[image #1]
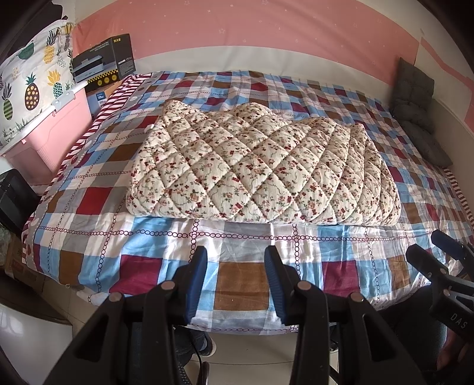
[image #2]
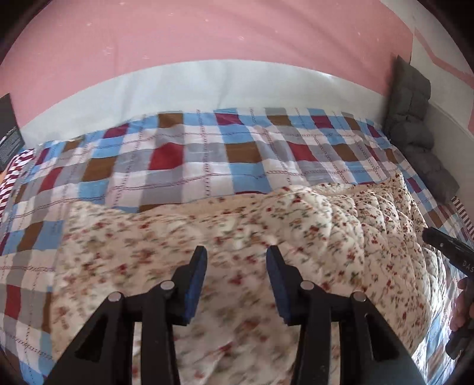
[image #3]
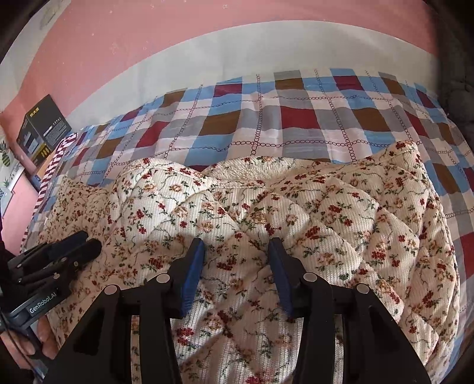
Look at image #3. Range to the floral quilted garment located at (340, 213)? 0.100 m
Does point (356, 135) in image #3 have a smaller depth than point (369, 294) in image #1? Nope
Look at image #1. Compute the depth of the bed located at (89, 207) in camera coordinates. 0.276 m
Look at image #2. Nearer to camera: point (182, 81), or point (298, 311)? Point (298, 311)
